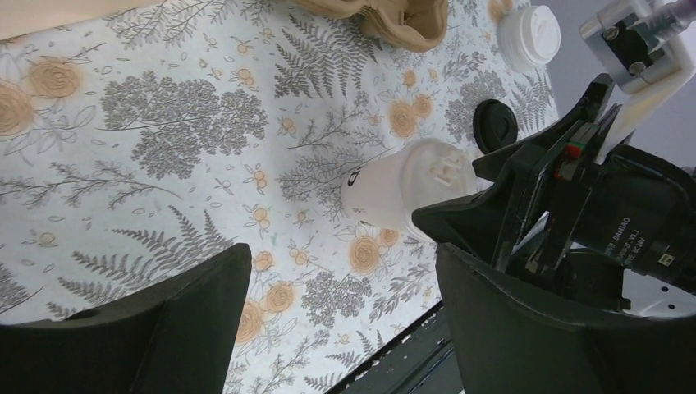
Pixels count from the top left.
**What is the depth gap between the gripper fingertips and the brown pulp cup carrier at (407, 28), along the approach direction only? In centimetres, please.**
29.4 centimetres

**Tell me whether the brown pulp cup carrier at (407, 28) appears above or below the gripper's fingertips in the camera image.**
above

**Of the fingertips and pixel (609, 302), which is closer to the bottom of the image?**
pixel (609, 302)

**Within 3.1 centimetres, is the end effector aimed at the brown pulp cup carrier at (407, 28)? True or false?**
false

